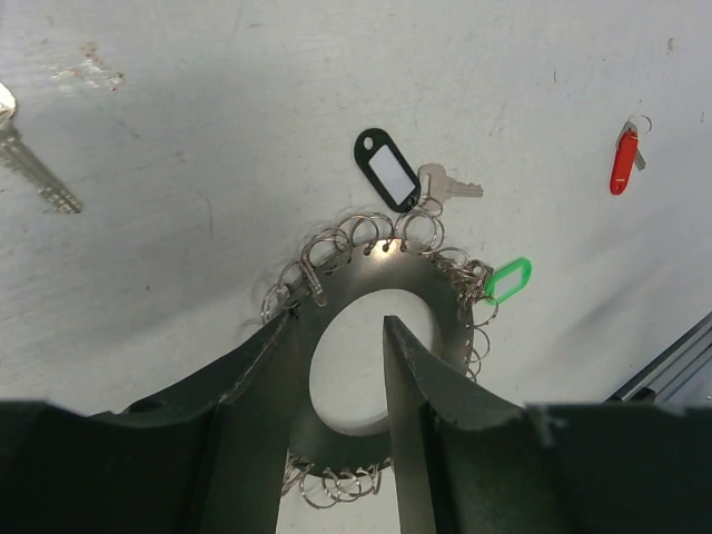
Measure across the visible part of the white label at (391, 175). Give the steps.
True size ≈ 2.9 cm
Endpoints: (376, 152), (406, 197)
Size in the image = sqrt((406 - 376)^2 + (197 - 152)^2) = 54 px
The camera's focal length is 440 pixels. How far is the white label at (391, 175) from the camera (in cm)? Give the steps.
Depth = focal length * true size / size in the image = 440 * 2.9 / 54 = 23.6 cm
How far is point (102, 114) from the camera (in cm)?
15.1
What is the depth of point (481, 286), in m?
0.280
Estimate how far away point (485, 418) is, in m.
0.067
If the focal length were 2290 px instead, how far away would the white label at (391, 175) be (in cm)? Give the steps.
Depth = focal length * true size / size in the image = 2290 * 2.9 / 54 = 123.0 cm
